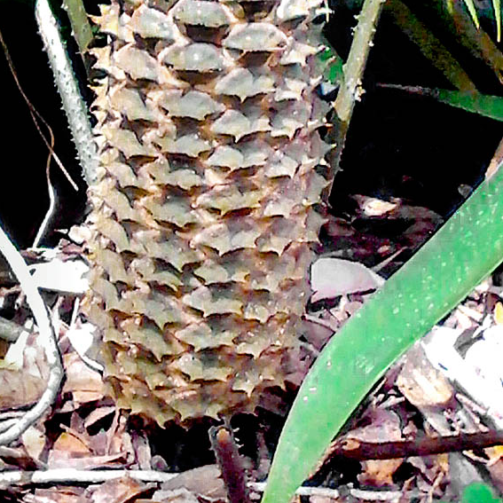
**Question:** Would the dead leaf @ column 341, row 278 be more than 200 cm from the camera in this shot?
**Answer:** no

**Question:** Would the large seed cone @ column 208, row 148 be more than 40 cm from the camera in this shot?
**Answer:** yes

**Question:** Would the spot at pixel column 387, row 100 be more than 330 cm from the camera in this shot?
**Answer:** no

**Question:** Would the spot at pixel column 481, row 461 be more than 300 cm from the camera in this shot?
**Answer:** no

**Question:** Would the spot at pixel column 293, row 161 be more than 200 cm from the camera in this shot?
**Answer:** no

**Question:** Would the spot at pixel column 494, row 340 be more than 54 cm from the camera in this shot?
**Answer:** yes

